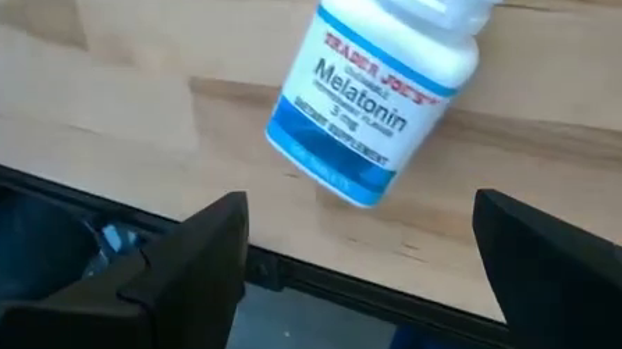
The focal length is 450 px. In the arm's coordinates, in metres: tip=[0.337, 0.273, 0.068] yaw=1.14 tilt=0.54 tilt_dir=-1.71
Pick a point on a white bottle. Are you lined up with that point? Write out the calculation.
White bottle: at (386, 61)
Going straight down, the gripper lands at: (417, 145)
Gap right in the image ≈ -0.010 m
Gap up in the image ≈ 0.025 m
Image right, in the arm's axes = (cos(yaw), sin(yaw)) = (cos(1.14), sin(1.14)) = (0.418, 0.909)
Image up, in the arm's axes = (-sin(yaw), cos(yaw)) = (-0.909, 0.418)
Move = gap right × image right + gap up × image up = -0.010 × (0.418, 0.909) + 0.025 × (-0.909, 0.418) = (-0.027, 0.001) m
New position = tip + move = (0.337, 0.273) + (-0.027, 0.001) = (0.310, 0.274) m
Distance to move = √((-0.027)² + 0.001²) = 0.027 m
Lined up (within 0.02 m)? 0.027 ≥ 0.02, so no
